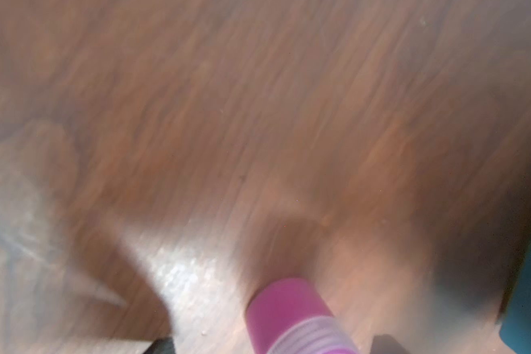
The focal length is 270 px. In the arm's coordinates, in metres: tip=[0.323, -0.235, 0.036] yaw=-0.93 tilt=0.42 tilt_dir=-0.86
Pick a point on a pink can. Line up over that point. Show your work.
Pink can: pixel (286, 313)
Spot straight below the gripper: (275, 344)
Offset right in the image ≈ 0.004 m
Offset up in the image ≈ 0.009 m
Image right, in the arm's axes = (cos(yaw), sin(yaw)) = (cos(-0.93), sin(-0.93)) = (0.598, -0.802)
Image up, in the arm's axes = (-sin(yaw), cos(yaw)) = (0.802, 0.598)
Move = offset right * image right + offset up * image up = 0.004 * (0.598, -0.802) + 0.009 * (0.802, 0.598) = (0.010, 0.002) m
Goal = tip + move = (0.323, -0.235) + (0.010, 0.002) = (0.333, -0.233) m
Length of the move = sqrt(0.010^2 + 0.002^2) = 0.010 m
Lined up before the move (within 0.02 m)? 0.010 < 0.02, so yes
